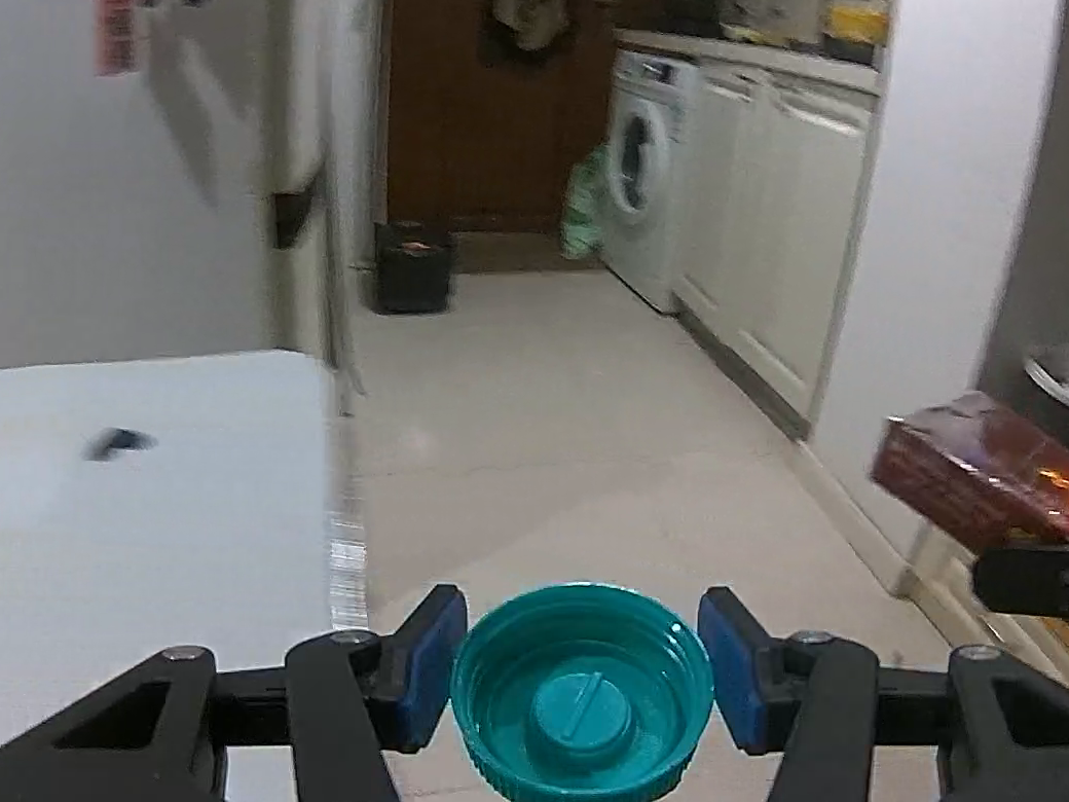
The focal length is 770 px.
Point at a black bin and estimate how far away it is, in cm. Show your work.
Pixel: (413, 269)
Edge pixels: (373, 267), (453, 272)
Span in the image = sqrt((453 - 373)^2 + (272 - 267)^2) = 80 px
Physical span ≈ 25.3 cm
Distance from the camera = focal length * physical span / span in the image = 770 * 25.3 / 80 = 243.5 cm
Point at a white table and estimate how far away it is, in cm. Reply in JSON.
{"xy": [21, 499], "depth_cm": 25.6}
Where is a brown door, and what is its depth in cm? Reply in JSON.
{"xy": [448, 61], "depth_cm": 264.8}
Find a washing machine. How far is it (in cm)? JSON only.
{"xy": [648, 180], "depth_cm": 243.3}
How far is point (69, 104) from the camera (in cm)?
68.2
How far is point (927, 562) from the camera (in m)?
1.313
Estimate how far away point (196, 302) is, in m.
0.855
